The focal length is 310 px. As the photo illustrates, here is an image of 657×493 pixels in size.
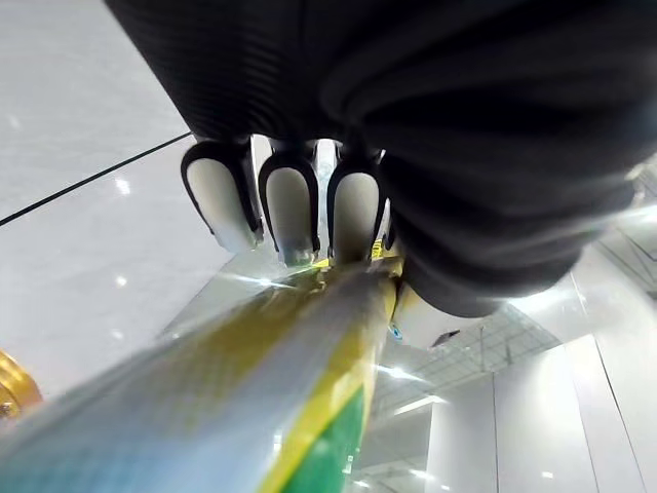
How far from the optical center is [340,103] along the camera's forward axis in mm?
66

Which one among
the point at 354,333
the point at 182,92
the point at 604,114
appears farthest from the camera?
the point at 354,333

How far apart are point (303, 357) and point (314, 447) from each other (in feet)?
0.07

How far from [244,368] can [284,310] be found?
21mm

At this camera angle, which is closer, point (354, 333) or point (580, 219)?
point (580, 219)

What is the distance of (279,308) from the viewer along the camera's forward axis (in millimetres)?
92

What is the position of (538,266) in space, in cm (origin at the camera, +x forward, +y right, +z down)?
(7.4, 4.8, 0.2)

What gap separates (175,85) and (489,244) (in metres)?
0.08

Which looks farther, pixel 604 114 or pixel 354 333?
pixel 354 333

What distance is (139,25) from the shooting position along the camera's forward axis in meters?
0.05

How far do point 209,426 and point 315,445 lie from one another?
2.2 centimetres

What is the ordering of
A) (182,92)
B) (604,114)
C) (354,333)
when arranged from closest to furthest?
1. (604,114)
2. (182,92)
3. (354,333)

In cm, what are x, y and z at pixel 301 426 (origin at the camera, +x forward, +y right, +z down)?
(6.6, -0.7, 3.5)

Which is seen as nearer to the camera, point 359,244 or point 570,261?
point 570,261

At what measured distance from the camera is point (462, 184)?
0.06 m

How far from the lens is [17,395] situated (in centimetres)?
20.1

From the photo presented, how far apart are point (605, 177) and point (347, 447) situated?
0.08 metres

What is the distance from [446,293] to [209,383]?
0.06m

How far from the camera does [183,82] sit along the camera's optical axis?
66 millimetres

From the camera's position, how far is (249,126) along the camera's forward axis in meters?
0.08

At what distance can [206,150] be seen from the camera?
0.276 ft

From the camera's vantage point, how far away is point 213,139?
3.32 inches

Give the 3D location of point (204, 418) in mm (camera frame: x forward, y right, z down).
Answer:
(62, -26, 31)
